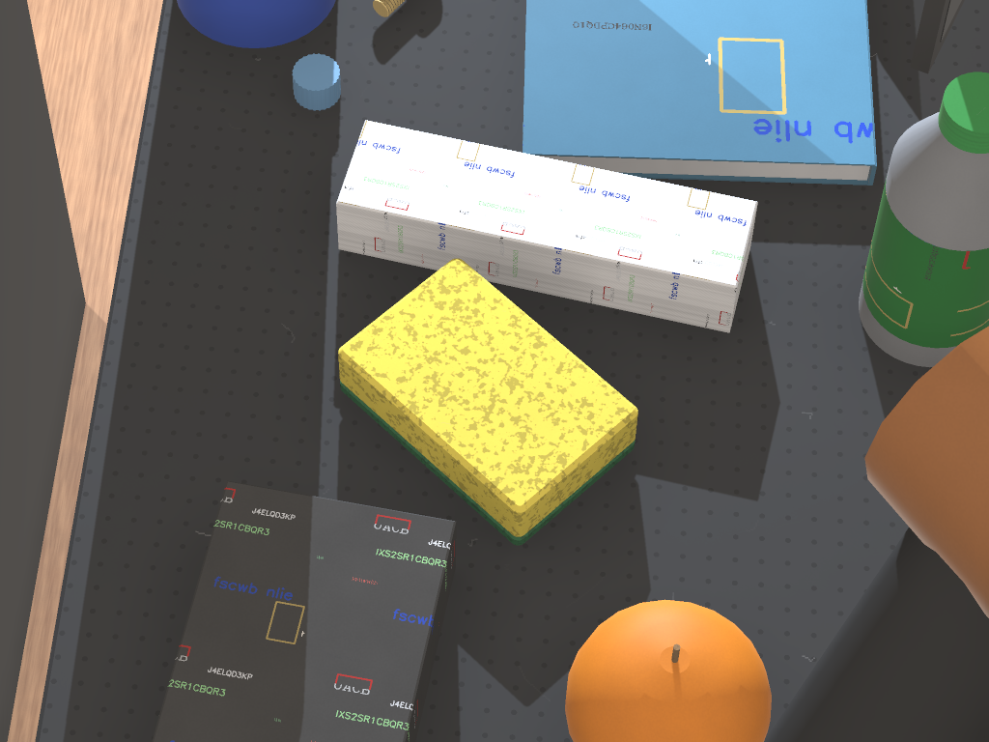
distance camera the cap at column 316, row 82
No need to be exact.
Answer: About 122cm.
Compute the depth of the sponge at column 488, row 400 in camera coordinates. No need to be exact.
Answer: About 111cm.
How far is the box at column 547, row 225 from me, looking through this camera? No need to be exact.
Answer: About 115cm.
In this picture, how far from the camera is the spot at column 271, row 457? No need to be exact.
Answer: About 113cm.
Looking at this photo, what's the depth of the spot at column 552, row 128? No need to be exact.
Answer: About 120cm.
